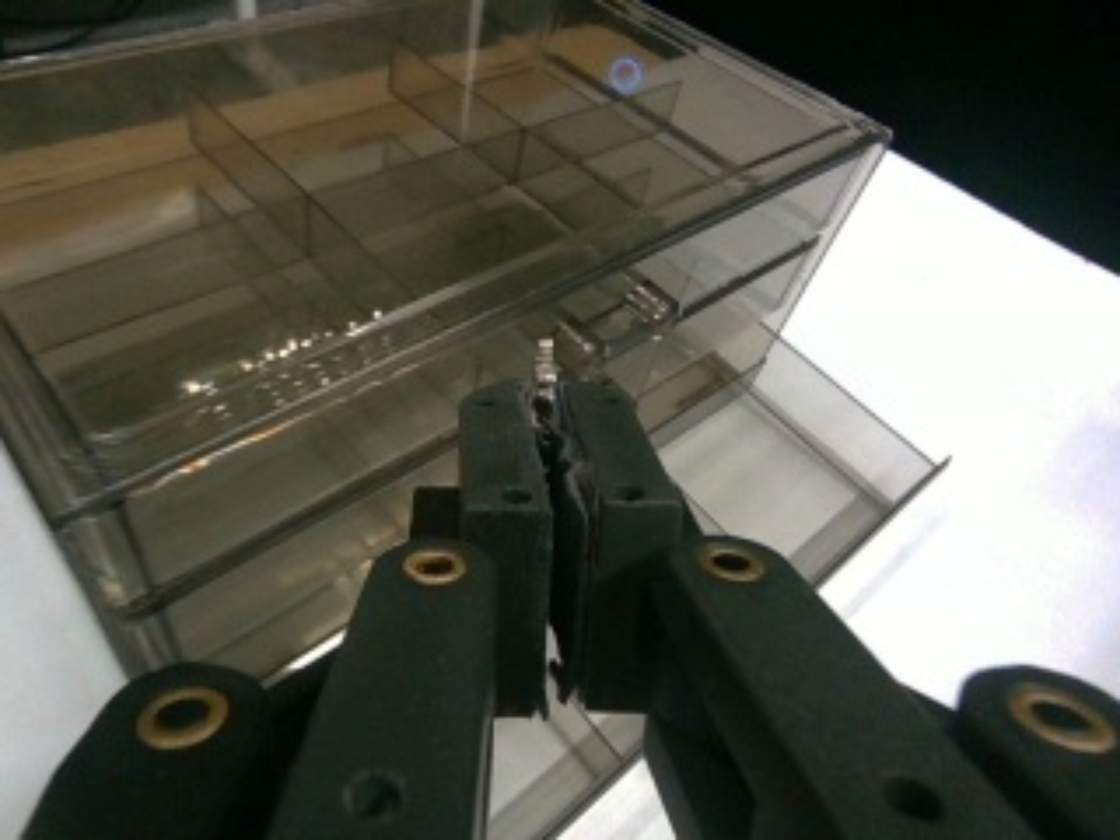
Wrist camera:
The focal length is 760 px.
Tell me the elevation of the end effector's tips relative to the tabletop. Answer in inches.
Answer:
To bring its tips level with the tabletop, the hand must descend 4.2 inches.
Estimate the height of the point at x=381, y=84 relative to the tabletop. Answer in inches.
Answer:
Measured up from the tabletop, the point at x=381, y=84 is at 3.3 inches.
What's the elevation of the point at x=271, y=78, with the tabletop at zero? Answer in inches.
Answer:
Relative to the tabletop, the height of the point at x=271, y=78 is 3.6 inches.
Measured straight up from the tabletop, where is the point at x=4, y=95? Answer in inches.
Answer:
Measured up from the tabletop, the point at x=4, y=95 is at 3.9 inches.
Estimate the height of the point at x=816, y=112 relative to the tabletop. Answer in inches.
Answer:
Measured up from the tabletop, the point at x=816, y=112 is at 4.1 inches.
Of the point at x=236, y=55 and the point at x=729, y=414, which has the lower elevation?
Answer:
The one that's lower is the point at x=729, y=414.
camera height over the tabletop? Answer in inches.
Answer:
The camera is 7.8 inches above the tabletop.
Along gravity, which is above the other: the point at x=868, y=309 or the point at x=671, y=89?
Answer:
The one that's higher is the point at x=671, y=89.
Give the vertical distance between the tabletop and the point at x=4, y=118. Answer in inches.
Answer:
Measured up from the tabletop, the point at x=4, y=118 is at 3.8 inches.
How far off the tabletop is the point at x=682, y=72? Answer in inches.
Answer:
The point at x=682, y=72 is 3.8 inches above the tabletop.
